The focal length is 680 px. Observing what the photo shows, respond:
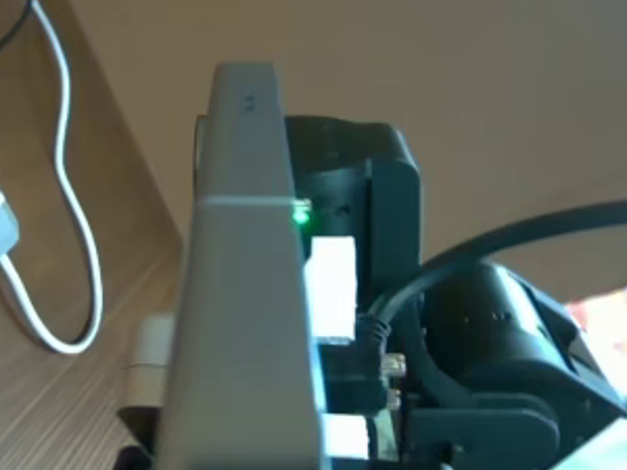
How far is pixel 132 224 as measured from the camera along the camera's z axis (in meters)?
0.773

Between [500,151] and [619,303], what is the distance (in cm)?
191.6

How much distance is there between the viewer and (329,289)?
15.9 cm

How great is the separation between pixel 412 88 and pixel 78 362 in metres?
0.507

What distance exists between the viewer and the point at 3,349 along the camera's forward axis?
1.569 ft

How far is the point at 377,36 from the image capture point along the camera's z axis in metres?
0.818

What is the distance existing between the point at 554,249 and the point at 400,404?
0.695 metres

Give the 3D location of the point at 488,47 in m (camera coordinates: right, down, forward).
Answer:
(0.202, -0.221, 0.819)

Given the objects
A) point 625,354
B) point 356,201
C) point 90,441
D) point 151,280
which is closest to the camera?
point 356,201

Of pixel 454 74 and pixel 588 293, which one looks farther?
pixel 588 293

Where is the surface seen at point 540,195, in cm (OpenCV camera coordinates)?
(27.8, -4.9, 87.3)

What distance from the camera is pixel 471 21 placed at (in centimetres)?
81.0

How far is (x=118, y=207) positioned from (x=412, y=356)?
57.0cm

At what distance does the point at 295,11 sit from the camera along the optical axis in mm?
812

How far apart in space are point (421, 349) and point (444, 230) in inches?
25.88

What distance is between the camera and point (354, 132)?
9.66 inches

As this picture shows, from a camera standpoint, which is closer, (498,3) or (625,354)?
(498,3)

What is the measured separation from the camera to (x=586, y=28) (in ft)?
2.659

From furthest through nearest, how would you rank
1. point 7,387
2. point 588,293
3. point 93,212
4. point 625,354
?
point 625,354 → point 588,293 → point 93,212 → point 7,387

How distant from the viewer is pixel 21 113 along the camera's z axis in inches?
24.37

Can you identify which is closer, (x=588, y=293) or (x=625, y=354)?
(x=588, y=293)

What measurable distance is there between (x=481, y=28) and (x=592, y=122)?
0.176 metres

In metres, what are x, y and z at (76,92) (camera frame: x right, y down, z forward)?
(-0.273, -0.163, 0.751)
